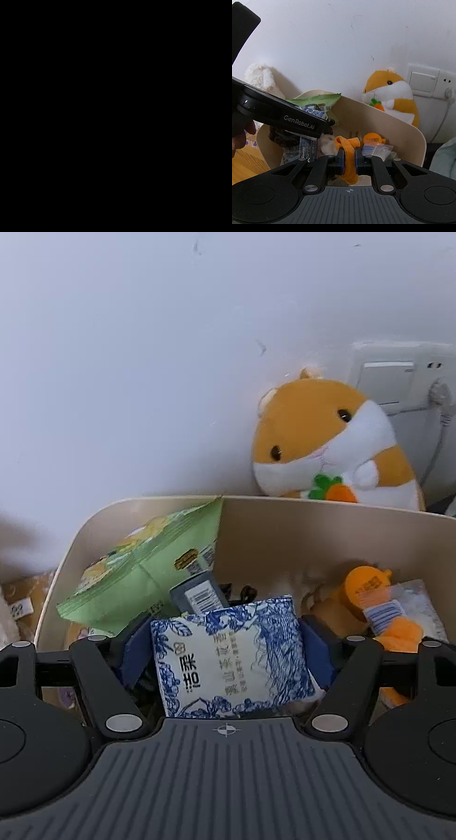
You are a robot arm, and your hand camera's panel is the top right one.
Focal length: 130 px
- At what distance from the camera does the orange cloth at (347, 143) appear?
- 13.5 cm
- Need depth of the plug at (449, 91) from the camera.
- 26.6 cm
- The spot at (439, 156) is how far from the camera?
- 29.1 cm
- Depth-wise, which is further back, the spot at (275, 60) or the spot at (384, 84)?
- the spot at (275, 60)
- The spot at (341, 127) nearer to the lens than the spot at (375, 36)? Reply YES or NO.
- NO
